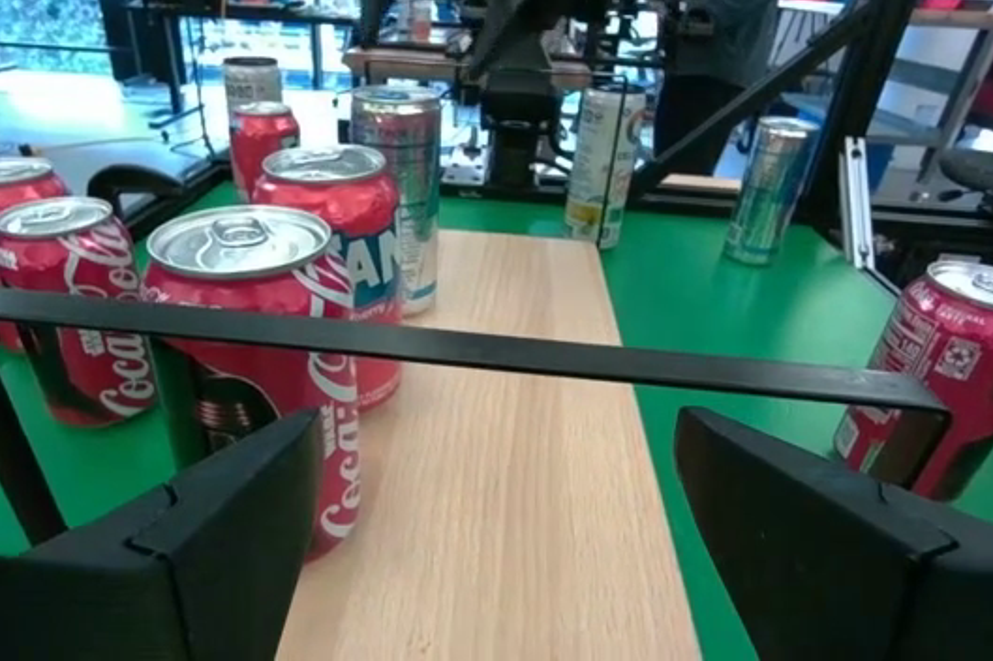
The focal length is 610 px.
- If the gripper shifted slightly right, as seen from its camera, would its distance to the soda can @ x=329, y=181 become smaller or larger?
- Larger
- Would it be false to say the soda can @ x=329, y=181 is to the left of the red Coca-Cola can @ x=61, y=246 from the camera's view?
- Yes
